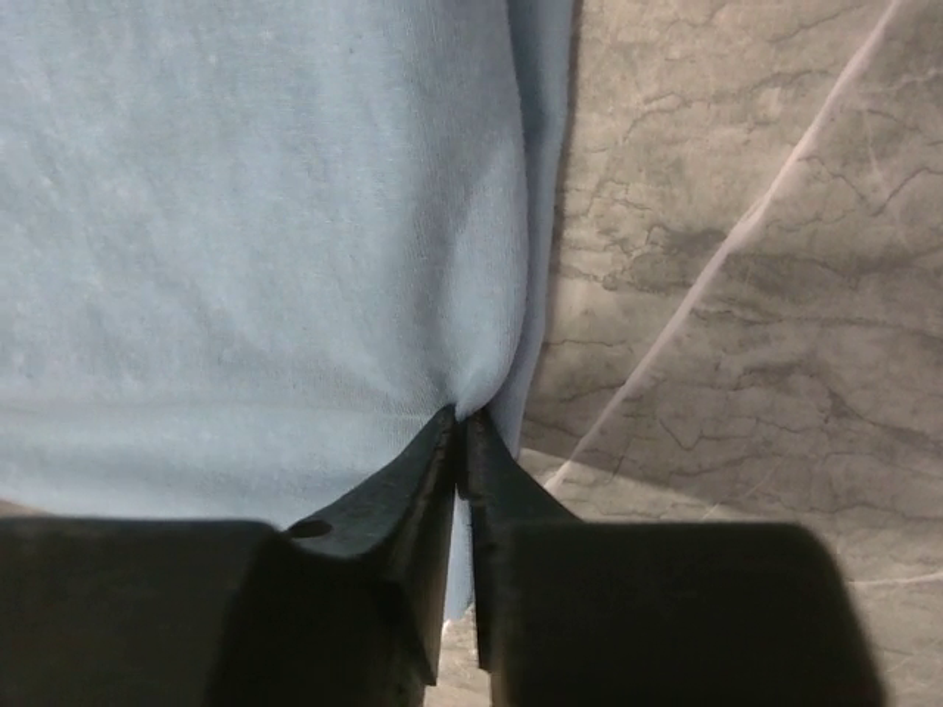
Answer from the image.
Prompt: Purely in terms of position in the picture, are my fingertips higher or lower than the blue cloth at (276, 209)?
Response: lower

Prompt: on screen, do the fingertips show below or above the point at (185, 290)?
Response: below

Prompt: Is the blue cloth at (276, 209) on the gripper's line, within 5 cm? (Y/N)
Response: N

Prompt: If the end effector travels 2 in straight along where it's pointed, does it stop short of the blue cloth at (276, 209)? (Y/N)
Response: N

